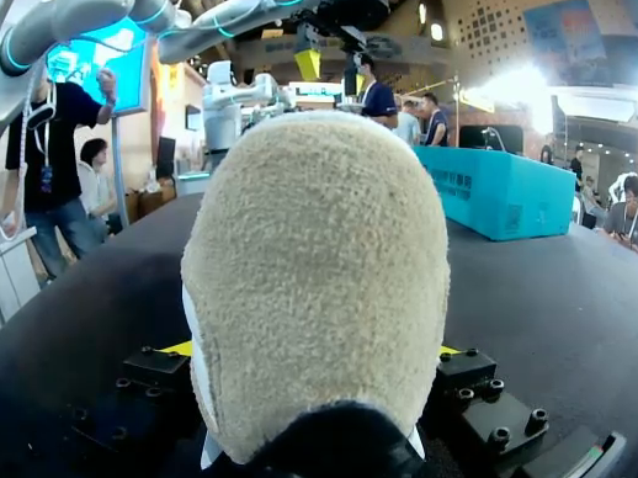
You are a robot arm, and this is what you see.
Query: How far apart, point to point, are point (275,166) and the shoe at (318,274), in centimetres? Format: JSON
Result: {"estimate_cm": 1.9}
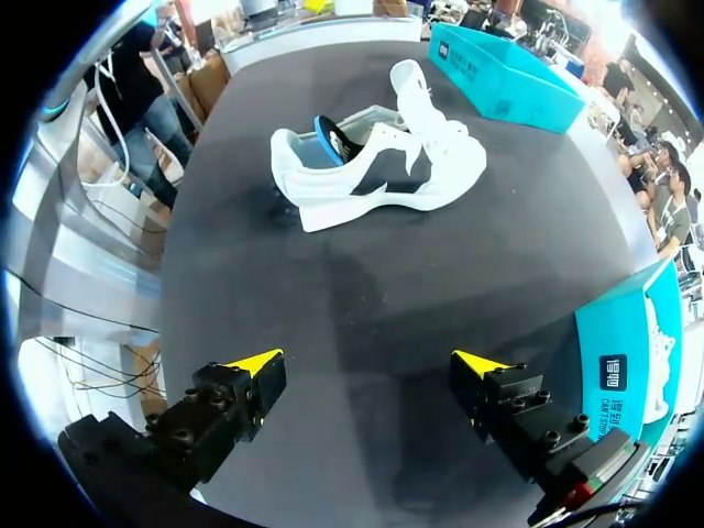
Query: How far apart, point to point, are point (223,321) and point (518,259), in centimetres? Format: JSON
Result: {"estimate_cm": 40.8}
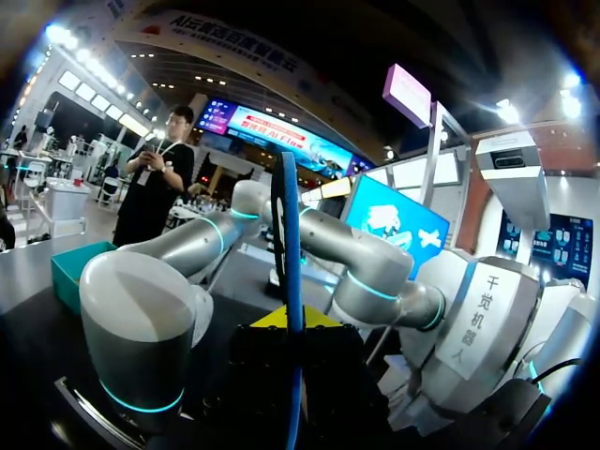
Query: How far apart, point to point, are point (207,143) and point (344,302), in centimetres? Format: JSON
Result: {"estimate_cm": 765.0}
